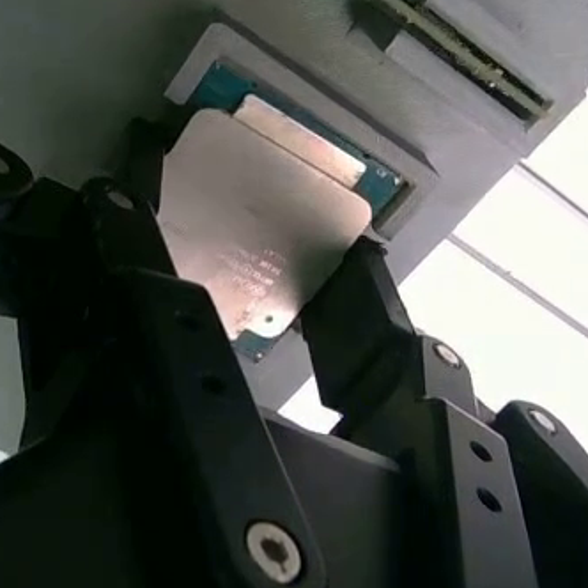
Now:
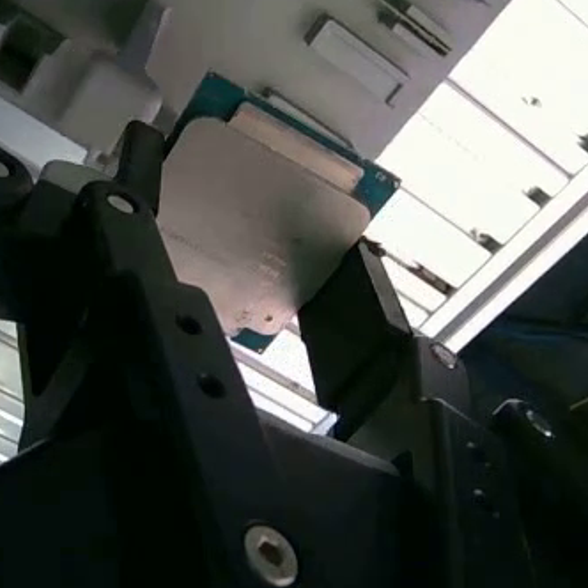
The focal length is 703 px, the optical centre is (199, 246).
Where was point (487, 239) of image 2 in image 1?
hidden
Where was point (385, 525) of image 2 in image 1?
on the gripper
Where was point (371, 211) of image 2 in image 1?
moved
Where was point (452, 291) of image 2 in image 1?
hidden
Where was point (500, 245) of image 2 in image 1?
out of view
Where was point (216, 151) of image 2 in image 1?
moved
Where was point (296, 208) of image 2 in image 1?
moved
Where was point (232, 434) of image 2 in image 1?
on the gripper
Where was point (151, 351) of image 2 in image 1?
on the gripper
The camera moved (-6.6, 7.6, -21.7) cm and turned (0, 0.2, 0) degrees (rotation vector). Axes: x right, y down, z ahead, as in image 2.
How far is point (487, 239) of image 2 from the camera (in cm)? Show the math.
Same point in image 1: hidden, so can't triangulate
Estimated depth: about 43.5 cm
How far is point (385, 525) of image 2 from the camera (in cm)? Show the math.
Same point in image 1: it moves with the camera, so can't triangulate
Estimated depth: about 8.1 cm
